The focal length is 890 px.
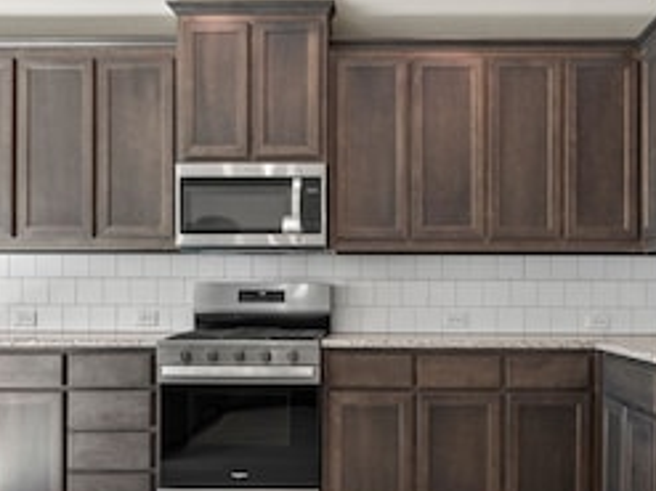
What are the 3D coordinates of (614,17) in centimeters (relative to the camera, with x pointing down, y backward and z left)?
(-116, -452, -147)

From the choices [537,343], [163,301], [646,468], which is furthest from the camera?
[163,301]

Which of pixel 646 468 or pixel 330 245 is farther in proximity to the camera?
pixel 330 245

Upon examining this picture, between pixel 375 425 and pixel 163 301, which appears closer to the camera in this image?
pixel 375 425

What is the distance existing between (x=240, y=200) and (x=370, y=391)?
1157 mm

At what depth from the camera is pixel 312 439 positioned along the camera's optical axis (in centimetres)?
421

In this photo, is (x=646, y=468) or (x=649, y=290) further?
(x=649, y=290)

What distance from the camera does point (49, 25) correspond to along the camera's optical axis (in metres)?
4.90

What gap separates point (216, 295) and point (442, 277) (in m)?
1.24

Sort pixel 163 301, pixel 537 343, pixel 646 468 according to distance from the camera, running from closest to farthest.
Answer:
1. pixel 646 468
2. pixel 537 343
3. pixel 163 301

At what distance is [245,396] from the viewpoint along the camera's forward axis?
4.24m

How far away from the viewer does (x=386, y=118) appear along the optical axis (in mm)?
4576

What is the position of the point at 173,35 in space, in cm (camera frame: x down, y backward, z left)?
(-107, -471, 78)

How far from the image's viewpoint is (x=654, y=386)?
3212 millimetres

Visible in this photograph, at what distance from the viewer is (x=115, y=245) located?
4666 millimetres

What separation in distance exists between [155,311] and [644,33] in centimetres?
295

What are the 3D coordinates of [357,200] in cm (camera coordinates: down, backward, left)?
(-22, -457, -16)

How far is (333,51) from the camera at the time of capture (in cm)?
463

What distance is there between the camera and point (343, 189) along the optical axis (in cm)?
457

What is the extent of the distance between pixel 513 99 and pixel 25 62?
2.50m

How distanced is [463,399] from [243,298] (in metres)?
1.39

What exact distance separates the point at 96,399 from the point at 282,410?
909mm

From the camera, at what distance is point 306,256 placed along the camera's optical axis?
4.91 metres
